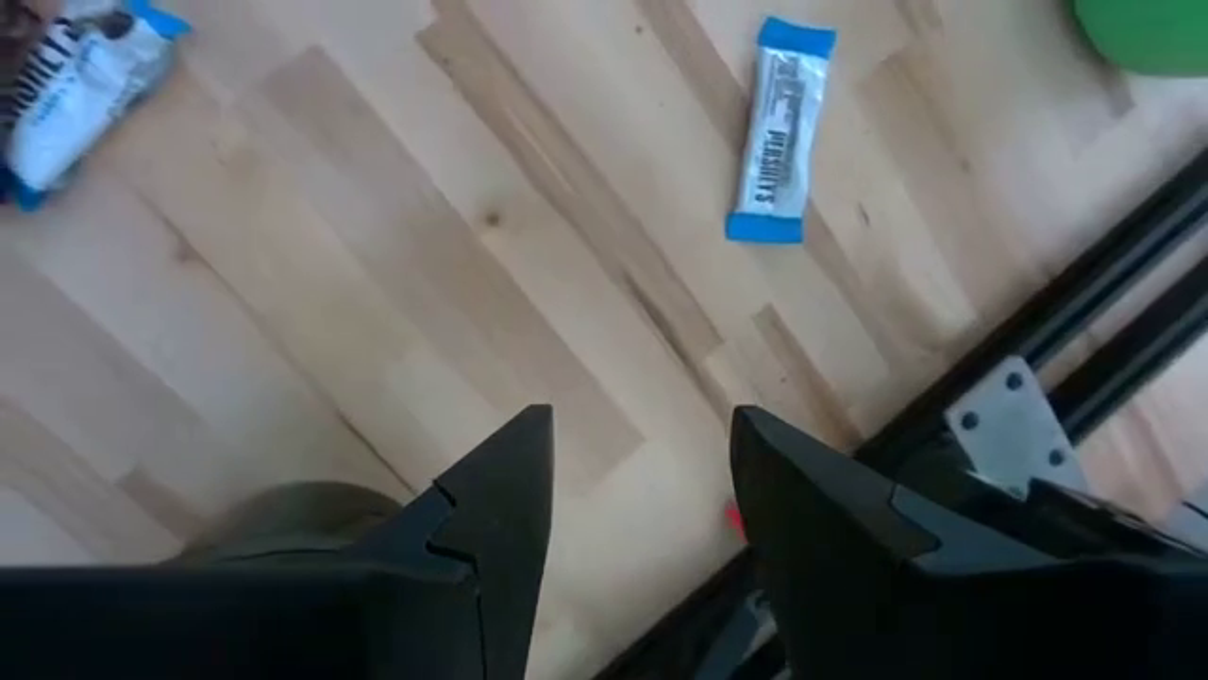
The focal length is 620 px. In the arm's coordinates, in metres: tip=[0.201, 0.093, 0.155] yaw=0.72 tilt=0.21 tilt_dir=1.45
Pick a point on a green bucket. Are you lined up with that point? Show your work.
Green bucket: pixel (1146, 34)
Spot straight below the gripper: (565, 293)
Error right in the picture ≈ 0.256 m
Error up in the picture ≈ 0.113 m
Picture right, in the arm's axes = (cos(yaw), sin(yaw)) = (cos(0.72), sin(0.72)) = (0.752, 0.659)
Picture up, in the arm's axes = (-sin(yaw), cos(yaw)) = (-0.659, 0.752)
Move = error right * picture right + error up * picture up = 0.256 * (0.752, 0.659) + 0.113 * (-0.659, 0.752) = (0.118, 0.254) m
New position = tip + move = (0.201, 0.093) + (0.118, 0.254) = (0.319, 0.347) m
Distance to move = sqrt(0.118^2 + 0.254^2) = 0.280 m
Lined up (within 0.02 m)? 0.280 >= 0.02, so no
